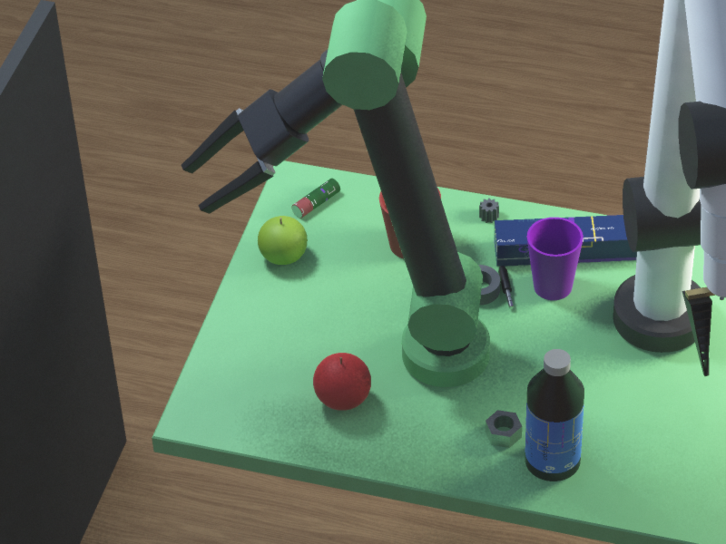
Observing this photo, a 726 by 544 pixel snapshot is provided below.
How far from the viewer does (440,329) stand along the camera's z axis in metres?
2.694

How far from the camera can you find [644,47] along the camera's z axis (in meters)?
4.256

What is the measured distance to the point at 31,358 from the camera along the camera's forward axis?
3.124 metres

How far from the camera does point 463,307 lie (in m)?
2.668

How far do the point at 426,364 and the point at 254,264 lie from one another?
0.306 meters

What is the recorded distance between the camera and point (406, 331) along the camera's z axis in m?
2.778

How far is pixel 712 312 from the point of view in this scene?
9.292ft

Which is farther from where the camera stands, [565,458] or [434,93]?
[434,93]

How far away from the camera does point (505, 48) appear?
13.998 ft

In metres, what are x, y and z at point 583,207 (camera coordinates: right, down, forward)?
(0.387, -0.114, 3.959)

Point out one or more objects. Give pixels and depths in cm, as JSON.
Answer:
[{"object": "battery", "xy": [316, 198], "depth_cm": 297.2}, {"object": "gear", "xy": [489, 210], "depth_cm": 294.3}]

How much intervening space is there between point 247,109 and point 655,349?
23.55 inches

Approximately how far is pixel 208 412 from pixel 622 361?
0.512m

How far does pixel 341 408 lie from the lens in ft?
8.897

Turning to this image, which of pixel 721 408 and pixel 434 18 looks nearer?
pixel 721 408

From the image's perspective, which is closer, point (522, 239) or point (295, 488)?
point (522, 239)

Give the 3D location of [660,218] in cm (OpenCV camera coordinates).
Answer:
(34.7, -6.3, 264.6)

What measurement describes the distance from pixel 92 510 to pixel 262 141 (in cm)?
111.6
